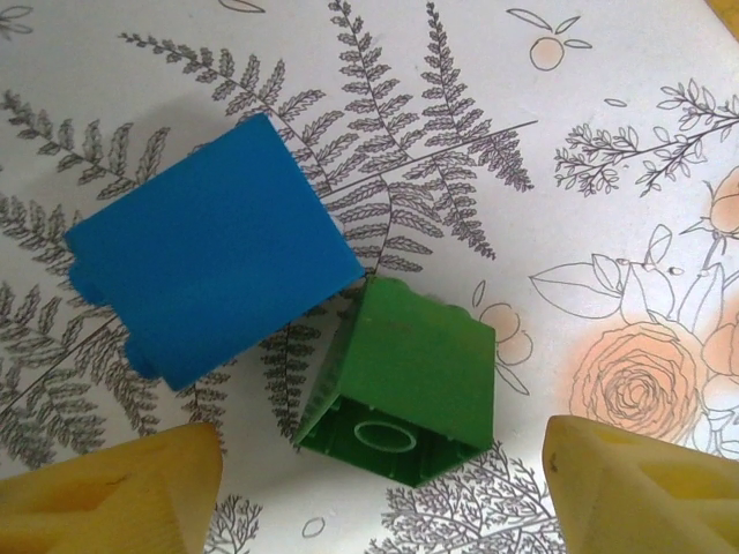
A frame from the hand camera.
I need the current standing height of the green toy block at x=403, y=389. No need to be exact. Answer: Roughly 32 millimeters.
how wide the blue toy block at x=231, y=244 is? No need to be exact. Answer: Roughly 37 millimeters.
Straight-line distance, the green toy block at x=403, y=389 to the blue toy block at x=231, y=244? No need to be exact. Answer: Roughly 40 millimeters.
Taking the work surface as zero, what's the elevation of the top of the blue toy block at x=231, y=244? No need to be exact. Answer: Roughly 32 millimeters.
